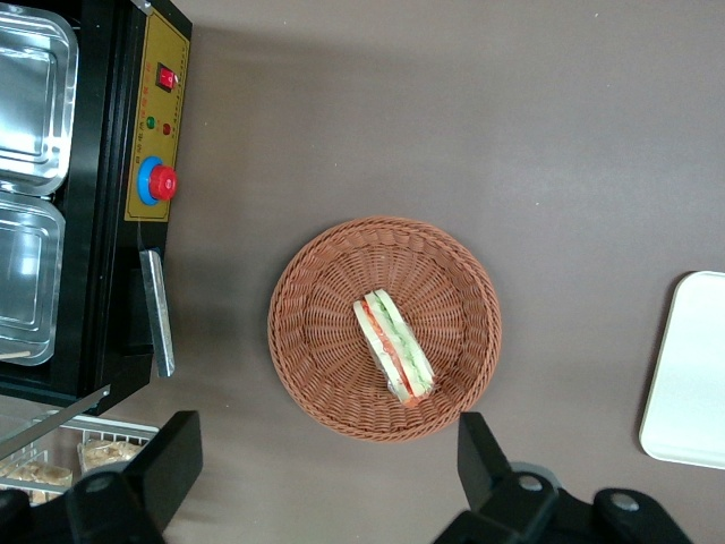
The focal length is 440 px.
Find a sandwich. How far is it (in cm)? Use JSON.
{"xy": [399, 356], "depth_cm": 51.2}
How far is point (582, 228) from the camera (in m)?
0.567
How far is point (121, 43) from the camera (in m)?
0.440
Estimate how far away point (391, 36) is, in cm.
54.8
